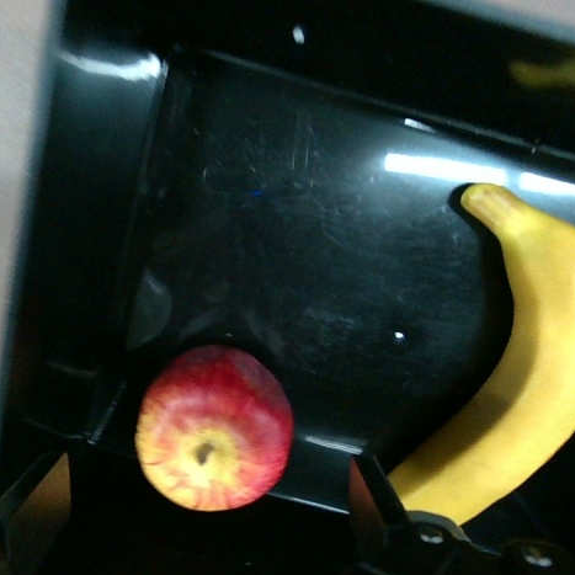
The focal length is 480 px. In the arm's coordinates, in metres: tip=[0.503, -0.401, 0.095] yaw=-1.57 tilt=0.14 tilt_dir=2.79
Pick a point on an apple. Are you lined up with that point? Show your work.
Apple: pixel (214, 424)
Going straight down, the gripper lands at: (218, 433)
Offset right in the image ~ -0.001 m
Offset up in the image ~ 0.004 m
Image right, in the arm's axes = (cos(yaw), sin(yaw)) = (cos(-1.57), sin(-1.57)) = (0.001, -1.000)
Image up, in the arm's axes = (-sin(yaw), cos(yaw)) = (1.000, 0.001)
Move = offset right * image right + offset up * image up = -0.001 * (0.001, -1.000) + 0.004 * (1.000, 0.001) = (0.004, 0.001) m
New position = tip + move = (0.503, -0.401) + (0.004, 0.001) = (0.507, -0.400) m
Length of the move = sqrt(0.004**2 + 0.001**2) = 0.004 m
Lined up (within 0.02 m)? 0.004 < 0.02, so yes
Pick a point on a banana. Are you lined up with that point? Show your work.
Banana: pixel (548, 378)
Going straight down, the gripper lands at: (218, 433)
Offset right in the image ~ 0.146 m
Offset up in the image ~ 0.014 m
Image right, in the arm's axes = (cos(yaw), sin(yaw)) = (cos(-1.57), sin(-1.57)) = (0.001, -1.000)
Image up, in the arm's axes = (-sin(yaw), cos(yaw)) = (1.000, 0.001)
Move = offset right * image right + offset up * image up = 0.146 * (0.001, -1.000) + 0.014 * (1.000, 0.001) = (0.014, -0.146) m
New position = tip + move = (0.503, -0.401) + (0.014, -0.146) = (0.517, -0.547) m
Length of the move = sqrt(0.014**2 + (-0.146)**2) = 0.147 m
Lined up (within 0.02 m)? 0.147 >= 0.02, so no
